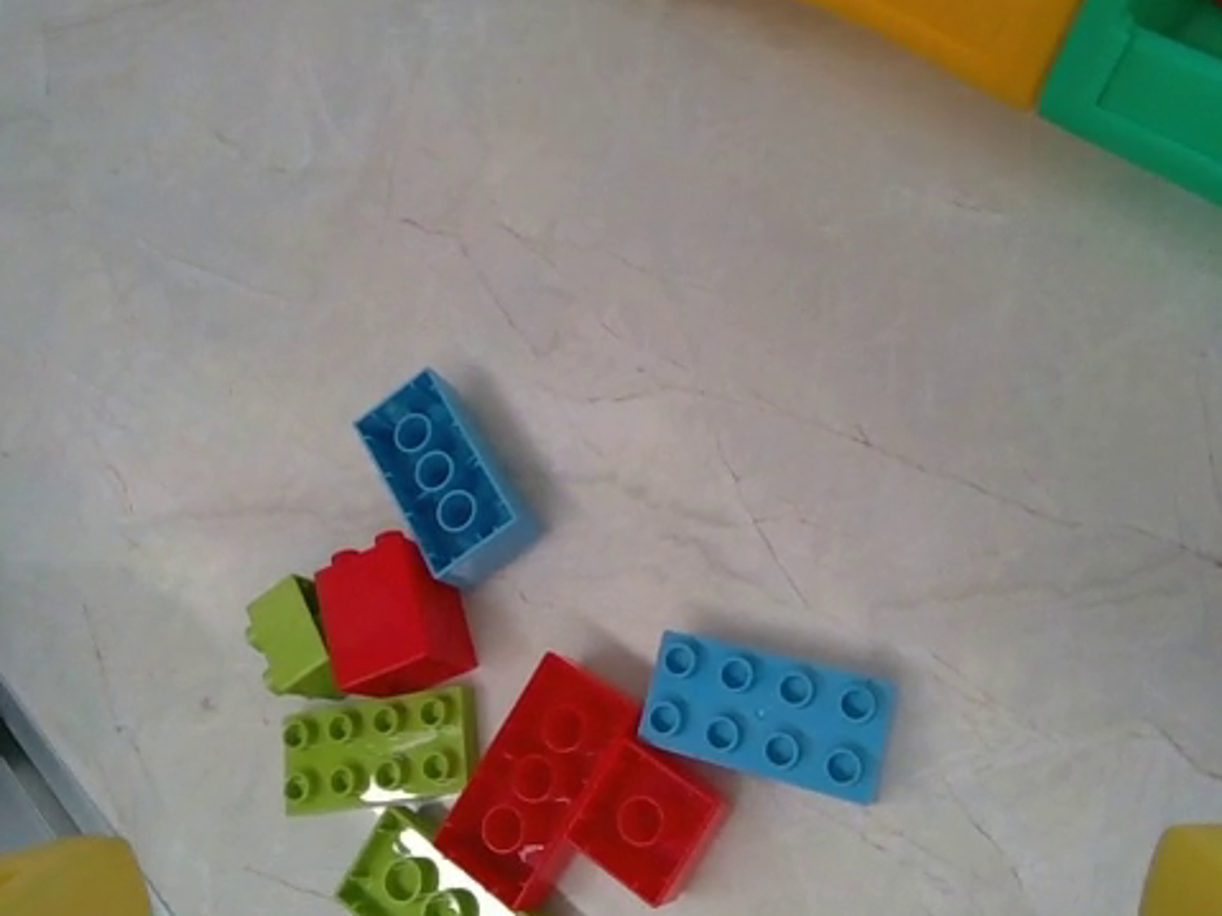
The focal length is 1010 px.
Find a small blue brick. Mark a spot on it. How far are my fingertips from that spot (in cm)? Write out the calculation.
Where the fingertips would meet: at (641, 884), depth: about 9.3 cm
Small blue brick: at (758, 713), depth: about 26.3 cm
Ahead = object depth - fingertip depth = 26.3 - 9.3 = 17.0 cm
Right of the fingertips: about 3.3 cm
Down from the fingertips: about 1.9 cm
Distance = sqrt(ahead^2 + right^2 + down^2) = sqrt(17.0^2 + 3.3^2 + 1.9^2) = 17.4 cm
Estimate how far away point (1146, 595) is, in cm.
25.9
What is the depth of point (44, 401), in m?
0.406
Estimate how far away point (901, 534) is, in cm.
28.3
